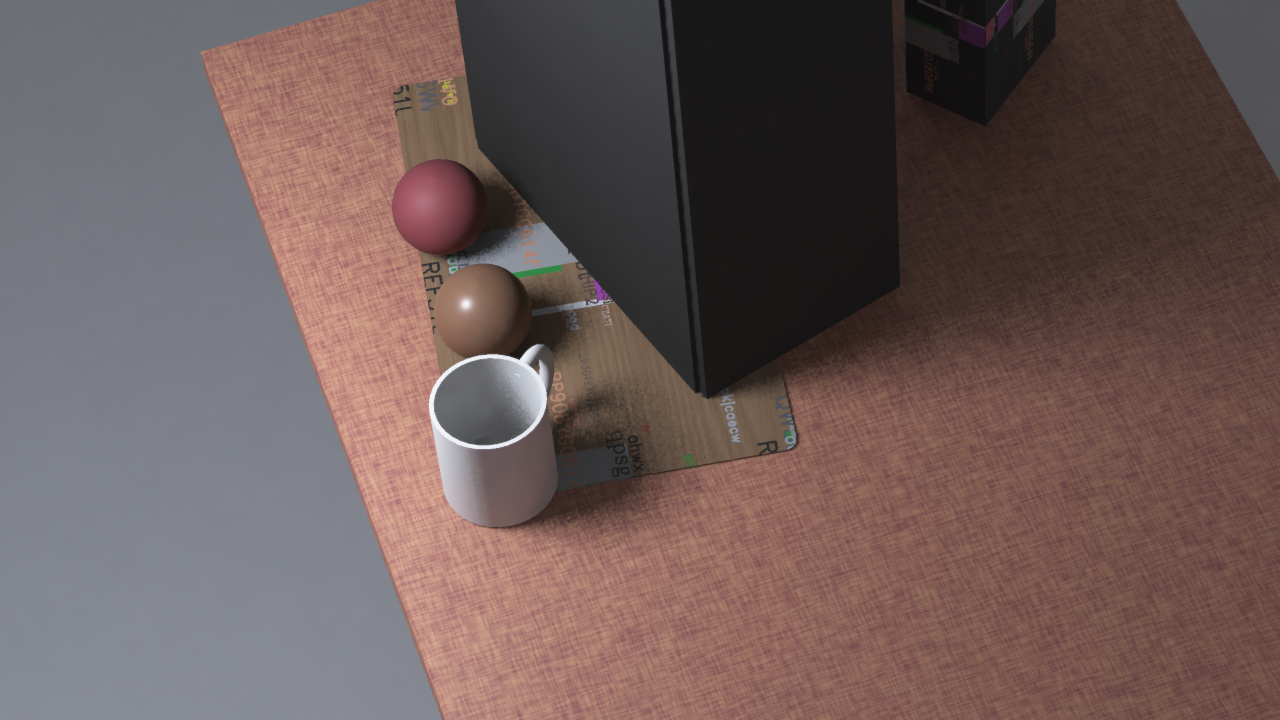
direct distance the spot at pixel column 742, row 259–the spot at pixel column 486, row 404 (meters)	0.2
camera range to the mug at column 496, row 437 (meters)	2.8
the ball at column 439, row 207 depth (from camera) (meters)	2.8
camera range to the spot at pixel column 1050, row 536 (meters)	2.7
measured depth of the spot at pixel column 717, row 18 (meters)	2.5
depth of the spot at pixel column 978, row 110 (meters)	2.9
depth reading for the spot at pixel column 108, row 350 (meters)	3.7
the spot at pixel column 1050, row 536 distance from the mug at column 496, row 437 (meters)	0.4
